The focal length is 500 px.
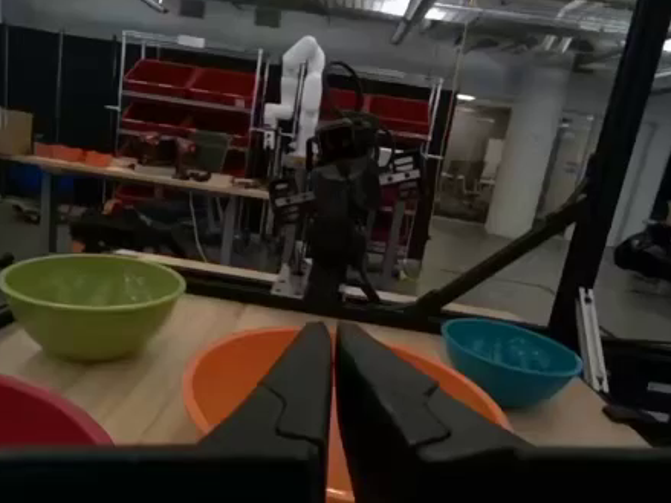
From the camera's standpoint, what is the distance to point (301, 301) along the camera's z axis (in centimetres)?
75.9

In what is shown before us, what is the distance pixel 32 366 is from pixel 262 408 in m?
0.511

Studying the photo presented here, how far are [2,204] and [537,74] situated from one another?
4.887m

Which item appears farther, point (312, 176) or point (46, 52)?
point (46, 52)

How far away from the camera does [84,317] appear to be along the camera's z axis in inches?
17.70

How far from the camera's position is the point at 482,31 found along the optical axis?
481.4cm

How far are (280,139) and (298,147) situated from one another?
150mm

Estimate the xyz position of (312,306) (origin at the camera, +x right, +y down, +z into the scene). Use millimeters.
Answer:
(-37, 85, 759)

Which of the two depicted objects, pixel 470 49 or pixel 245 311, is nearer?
pixel 245 311

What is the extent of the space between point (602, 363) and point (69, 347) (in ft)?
2.258

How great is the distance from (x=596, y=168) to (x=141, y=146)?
3.086 m

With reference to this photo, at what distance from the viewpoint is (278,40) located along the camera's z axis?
15.639ft

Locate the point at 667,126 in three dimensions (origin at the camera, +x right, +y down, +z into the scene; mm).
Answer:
(3109, -1178, 4906)

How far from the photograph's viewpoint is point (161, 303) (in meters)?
0.489

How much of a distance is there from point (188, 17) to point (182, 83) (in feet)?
3.897

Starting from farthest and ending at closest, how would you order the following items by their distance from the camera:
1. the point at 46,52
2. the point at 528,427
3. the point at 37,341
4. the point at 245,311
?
1. the point at 46,52
2. the point at 245,311
3. the point at 528,427
4. the point at 37,341

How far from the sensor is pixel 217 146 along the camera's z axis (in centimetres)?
337.7

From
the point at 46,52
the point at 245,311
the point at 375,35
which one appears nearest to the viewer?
the point at 245,311

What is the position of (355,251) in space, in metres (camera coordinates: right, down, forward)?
(0.028, 0.000, 0.744)

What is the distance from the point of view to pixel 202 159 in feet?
11.034

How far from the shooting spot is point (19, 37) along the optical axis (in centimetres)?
353.1

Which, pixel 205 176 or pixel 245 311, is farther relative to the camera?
pixel 205 176

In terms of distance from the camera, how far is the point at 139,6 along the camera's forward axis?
4.299 metres
